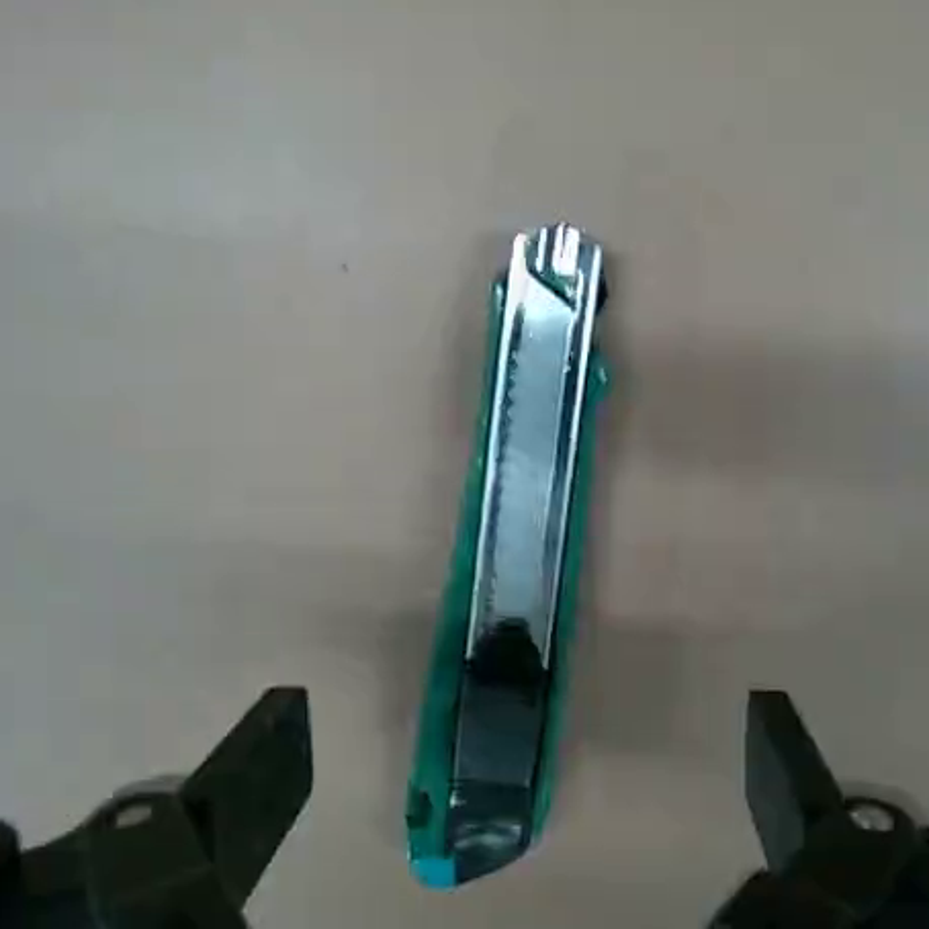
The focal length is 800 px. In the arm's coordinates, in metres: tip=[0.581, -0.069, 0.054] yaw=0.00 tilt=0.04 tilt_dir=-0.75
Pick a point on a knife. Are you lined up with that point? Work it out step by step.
Knife: pixel (514, 559)
Spot straight below the gripper: (538, 633)
Gap right in the picture ≈ -0.006 m
Gap up in the picture ≈ 0.018 m
Picture right, in the arm's axes = (cos(yaw), sin(yaw)) = (cos(0.00), sin(0.00)) = (1.000, 0.000)
Picture up, in the arm's axes = (-sin(yaw), cos(yaw)) = (0.000, 1.000)
Move = gap right × picture right + gap up × picture up = -0.006 × (1.000, 0.000) + 0.018 × (0.000, 1.000) = (-0.006, 0.018) m
Goal = tip + move = (0.581, -0.069) + (-0.006, 0.018) = (0.575, -0.051) m
Distance to move = √((-0.006)² + 0.018²) = 0.019 m
Lined up (within 0.02 m)? 0.019 < 0.02, so yes
